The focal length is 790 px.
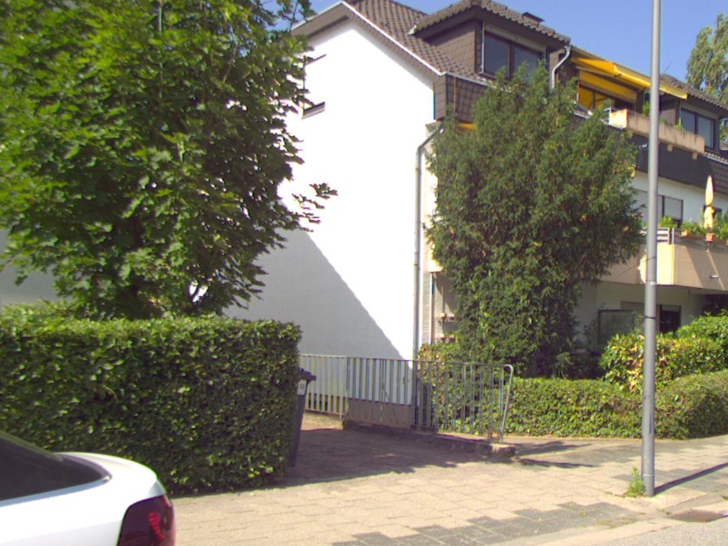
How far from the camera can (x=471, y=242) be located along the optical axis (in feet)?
45.3

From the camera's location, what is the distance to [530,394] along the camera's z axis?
13298 mm

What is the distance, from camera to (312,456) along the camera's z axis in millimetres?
8816

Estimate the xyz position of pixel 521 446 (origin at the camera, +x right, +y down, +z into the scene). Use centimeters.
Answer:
(223, 235, 1078)

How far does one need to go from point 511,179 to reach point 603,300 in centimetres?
701

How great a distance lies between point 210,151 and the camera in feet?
24.1

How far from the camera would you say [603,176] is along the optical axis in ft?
44.0

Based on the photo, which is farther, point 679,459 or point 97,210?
point 679,459

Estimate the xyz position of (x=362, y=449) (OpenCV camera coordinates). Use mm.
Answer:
(-9, 2063, 9468)

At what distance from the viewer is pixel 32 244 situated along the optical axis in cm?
737

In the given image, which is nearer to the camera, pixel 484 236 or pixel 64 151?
pixel 64 151

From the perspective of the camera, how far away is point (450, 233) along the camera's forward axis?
1443 centimetres

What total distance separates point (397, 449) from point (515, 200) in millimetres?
5236

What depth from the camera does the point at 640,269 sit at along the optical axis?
17.8 m

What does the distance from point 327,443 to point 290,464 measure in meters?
2.37

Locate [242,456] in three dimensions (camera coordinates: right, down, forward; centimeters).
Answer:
(-111, 163, 717)

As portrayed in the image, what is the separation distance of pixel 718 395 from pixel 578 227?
3.56 m

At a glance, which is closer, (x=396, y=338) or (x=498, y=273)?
(x=498, y=273)

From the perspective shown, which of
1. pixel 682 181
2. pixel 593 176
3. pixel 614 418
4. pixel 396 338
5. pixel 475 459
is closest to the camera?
pixel 475 459

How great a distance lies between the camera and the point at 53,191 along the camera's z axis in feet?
25.1

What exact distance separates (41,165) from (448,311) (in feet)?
33.3

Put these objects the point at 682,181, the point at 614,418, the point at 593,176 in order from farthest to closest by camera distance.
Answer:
the point at 682,181 → the point at 593,176 → the point at 614,418

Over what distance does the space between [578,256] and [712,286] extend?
29.7ft
